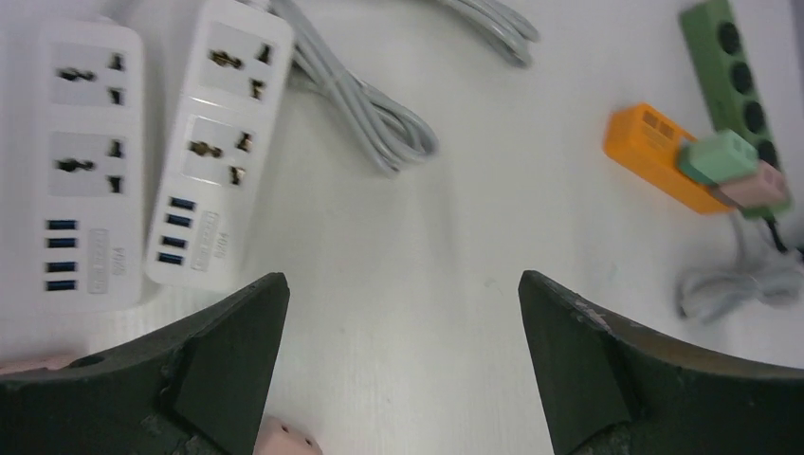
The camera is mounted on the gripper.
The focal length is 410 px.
the orange socket strip at 646,137 side-to-side offset relative to the gripper:
22.2 cm to the right.
jaw tips to the orange socket strip at 646,137 forward along the approach axis:
22.0 cm.
